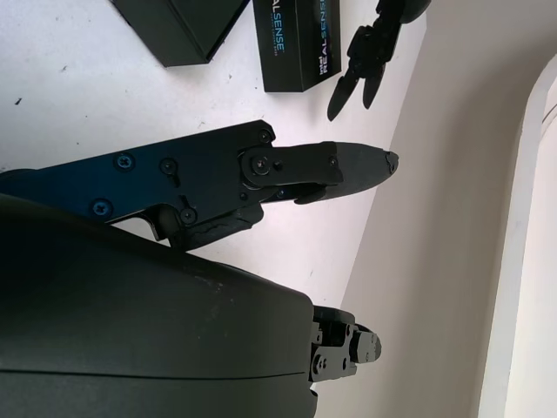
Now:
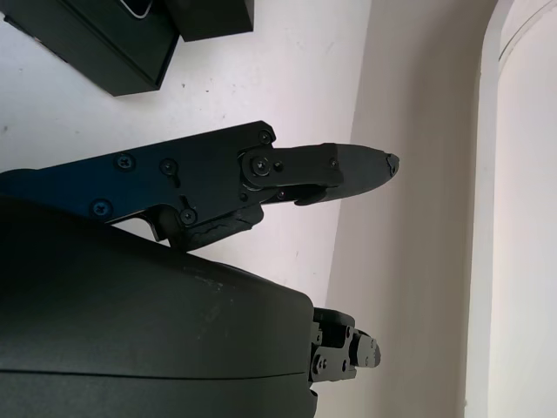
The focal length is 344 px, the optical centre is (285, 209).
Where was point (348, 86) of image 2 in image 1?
[386, 124]
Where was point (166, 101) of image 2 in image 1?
[212, 86]
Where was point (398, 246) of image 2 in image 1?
[412, 289]
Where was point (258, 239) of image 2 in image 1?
[271, 248]
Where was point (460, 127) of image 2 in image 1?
[494, 180]
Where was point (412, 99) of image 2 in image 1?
[448, 146]
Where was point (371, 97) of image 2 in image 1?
[407, 139]
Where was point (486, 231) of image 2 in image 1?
[508, 287]
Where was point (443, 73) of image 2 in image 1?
[483, 126]
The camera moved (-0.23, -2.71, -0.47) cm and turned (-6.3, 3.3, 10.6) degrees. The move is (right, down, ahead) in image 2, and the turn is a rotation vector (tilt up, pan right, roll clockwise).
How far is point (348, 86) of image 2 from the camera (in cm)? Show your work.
Match in image 1: (386, 124)
Lens distortion: small
With the camera's turn undone = (386, 124) rotated by (6.3, -3.3, -10.6) degrees = (347, 68)
Parallax in y = 68 - 86 = -18 px
Pixels from centre = 68 - 209 = -141 px
Depth = (focal length * move down - pixels from centre * move ahead) / parallax = (344 * (-2.71) - (-141) * (-0.47)) / (-18) = (-932.24 - 66.27) / (-18) = -998.51 / (-18) = 55.5 cm
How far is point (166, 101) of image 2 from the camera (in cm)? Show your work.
Match in image 1: (212, 86)
Lens distortion: small
With the camera's turn undone = (212, 86) rotated by (6.3, -3.3, -10.6) degrees = (161, 58)
Parallax in y = 58 - 101 = -43 px
Pixels from centre = 58 - 209 = -151 px
Depth = (focal length * move down - pixels from centre * move ahead) / parallax = (344 * (-2.71) - (-151) * (-0.47)) / (-43) = (-932.24 - 70.97) / (-43) = -1003.21 / (-43) = 23.3 cm
